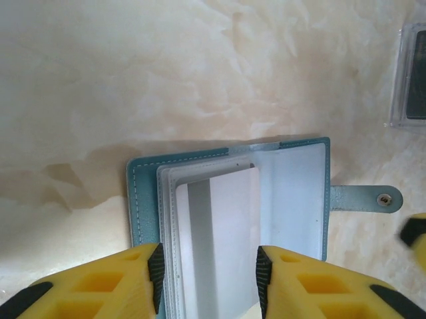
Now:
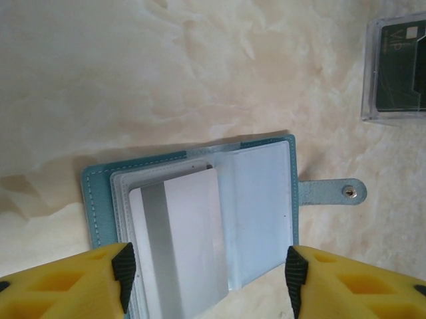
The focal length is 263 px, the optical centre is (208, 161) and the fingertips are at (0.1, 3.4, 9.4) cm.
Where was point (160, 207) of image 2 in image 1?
[204, 205]
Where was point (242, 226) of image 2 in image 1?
[277, 229]
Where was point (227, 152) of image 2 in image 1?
[268, 151]
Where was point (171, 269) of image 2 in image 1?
[210, 271]
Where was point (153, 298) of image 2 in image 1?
[191, 300]
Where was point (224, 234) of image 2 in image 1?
[260, 236]
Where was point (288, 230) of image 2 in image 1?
[319, 235]
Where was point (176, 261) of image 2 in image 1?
[215, 263]
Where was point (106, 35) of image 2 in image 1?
[158, 21]
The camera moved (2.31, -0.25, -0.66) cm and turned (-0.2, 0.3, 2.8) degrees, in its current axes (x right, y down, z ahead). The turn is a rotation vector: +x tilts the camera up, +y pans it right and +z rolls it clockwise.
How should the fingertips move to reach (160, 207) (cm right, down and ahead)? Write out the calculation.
Match in image 1: (204, 205)
Lens distortion: small
Without the rotation = (204, 205) rotated by (0.2, -0.3, -2.8) degrees = (205, 204)
Shift in x = 205 - 160 = 45 px
Pixels from centre = 205 - 208 = -3 px
Depth = (focal length * move right - pixels from centre * move ahead) / shift = (263 * 2.31 - (-3) * (-0.66)) / 45 = (607.53 - 1.98) / 45 = 605.55 / 45 = 13.5 cm
Right of the camera = (x - centre x) * depth / focal length = (160 - 208) * 13.5 / 263 = -2.5 cm
Down from the camera = (y - centre y) * depth / focal length = (207 - 161) * 13.5 / 263 = 2.4 cm
Offset = (right, down, depth) - fingertips = (-2.5, 2.4, 13.5) - (0.1, 3.4, 9.4) = (-2.6, -1.0, 4.1) cm
Is that point where the fingertips would close? no
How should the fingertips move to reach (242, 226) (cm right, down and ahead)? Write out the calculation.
Match in image 1: (277, 229)
Lens distortion: small
Without the rotation = (277, 229) rotated by (0.2, -0.3, -2.8) degrees = (279, 225)
Shift in x = 279 - 242 = 37 px
Pixels from centre = 279 - 208 = 71 px
Depth = (focal length * move right - pixels from centre * move ahead) / shift = (263 * 2.31 - 71 * (-0.66)) / 37 = (607.53 - (-46.86)) / 37 = 654.39 / 37 = 17.7 cm
Right of the camera = (x - centre x) * depth / focal length = (242 - 208) * 17.7 / 263 = 2.3 cm
Down from the camera = (y - centre y) * depth / focal length = (226 - 161) * 17.7 / 263 = 4.4 cm
Offset = (right, down, depth) - fingertips = (2.3, 4.4, 17.7) - (0.1, 3.4, 9.4) = (2.2, 1.0, 8.3) cm
Is that point where the fingertips would close? no
